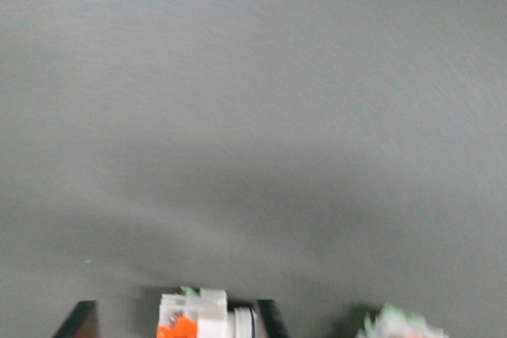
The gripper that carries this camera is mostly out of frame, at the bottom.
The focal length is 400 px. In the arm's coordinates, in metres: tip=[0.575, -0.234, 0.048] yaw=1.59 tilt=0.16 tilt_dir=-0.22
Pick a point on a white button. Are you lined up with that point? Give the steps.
White button: at (199, 336)
Spot straight below the gripper: (186, 274)
Error right in the picture ≈ 0.008 m
Error up in the picture ≈ -0.019 m
Picture right, in the arm's axes = (cos(yaw), sin(yaw)) = (cos(1.59), sin(1.59)) = (-0.019, 1.000)
Picture up, in the arm's axes = (-sin(yaw), cos(yaw)) = (-1.000, -0.019)
Move = error right × picture right + error up × picture up = 0.008 × (-0.019, 1.000) + (-0.019) × (-1.000, -0.019) = (0.019, 0.008) m
New position = tip + move = (0.575, -0.234) + (0.019, 0.008) = (0.594, -0.226) m
Length of the move = √(0.019² + 0.008²) = 0.021 m
Lined up (within 0.02 m)? 0.021 ≥ 0.02, so no
